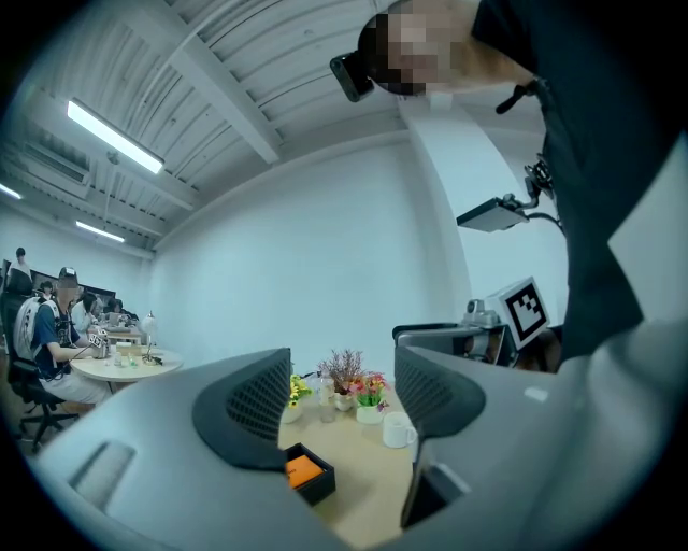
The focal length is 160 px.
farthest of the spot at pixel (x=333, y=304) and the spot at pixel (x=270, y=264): The spot at pixel (x=270, y=264)
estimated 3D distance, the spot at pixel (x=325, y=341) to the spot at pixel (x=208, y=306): 1.6 m
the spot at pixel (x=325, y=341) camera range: 1.1 m
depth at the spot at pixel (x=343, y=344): 1.0 m
